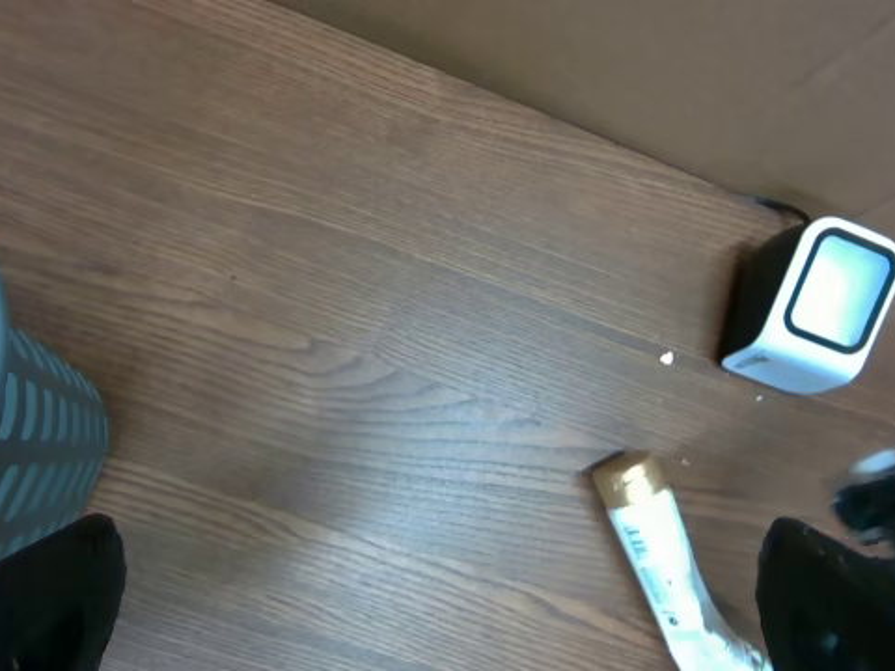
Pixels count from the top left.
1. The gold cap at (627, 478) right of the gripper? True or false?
True.
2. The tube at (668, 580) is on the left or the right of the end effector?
Right.
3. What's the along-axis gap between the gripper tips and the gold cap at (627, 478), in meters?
0.284 m.
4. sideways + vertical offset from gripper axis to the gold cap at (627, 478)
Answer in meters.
0.142 m right and 0.216 m down.
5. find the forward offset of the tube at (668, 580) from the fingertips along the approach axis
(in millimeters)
241 mm.
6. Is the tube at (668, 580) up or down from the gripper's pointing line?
Down.
